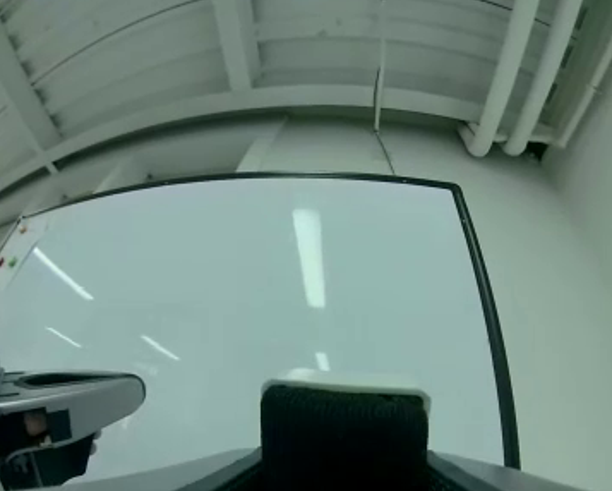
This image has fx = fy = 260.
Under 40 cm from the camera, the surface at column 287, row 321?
yep

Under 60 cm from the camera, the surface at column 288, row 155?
nope

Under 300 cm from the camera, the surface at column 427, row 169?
yep

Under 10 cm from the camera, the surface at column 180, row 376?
nope

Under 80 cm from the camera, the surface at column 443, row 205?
yep

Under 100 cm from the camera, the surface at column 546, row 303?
yep

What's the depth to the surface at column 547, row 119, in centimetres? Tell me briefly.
Estimated at 111.7 cm.

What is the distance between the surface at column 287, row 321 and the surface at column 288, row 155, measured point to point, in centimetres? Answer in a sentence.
It's about 106.7 cm.

